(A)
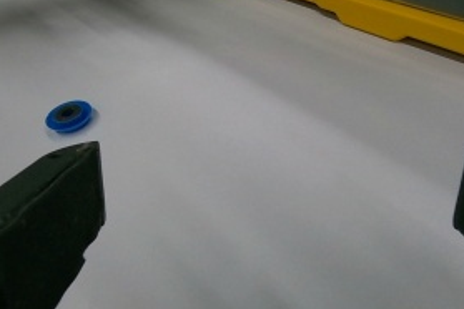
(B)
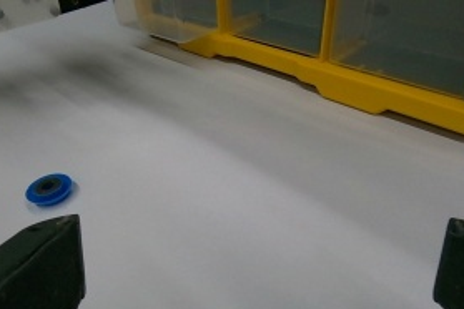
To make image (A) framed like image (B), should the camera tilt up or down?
up
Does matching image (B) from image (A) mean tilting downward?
no
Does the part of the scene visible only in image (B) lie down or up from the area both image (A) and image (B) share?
up
